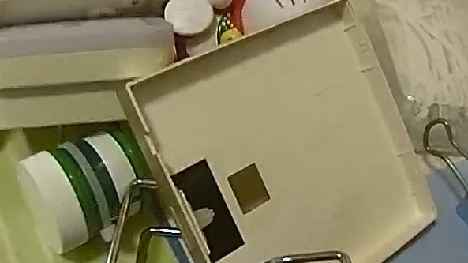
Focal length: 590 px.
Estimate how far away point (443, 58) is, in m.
0.230
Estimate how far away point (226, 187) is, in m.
0.174
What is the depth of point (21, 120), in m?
0.169
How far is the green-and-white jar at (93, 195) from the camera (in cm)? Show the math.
True size ≈ 2.9 cm
Endpoints: (66, 141), (110, 229)
Size in the image = √((110 - 66)² + (229 - 141)²) = 98 px
Distance = focal length × true size / size in the image = 590 × 2.9 / 98 = 17.5 cm
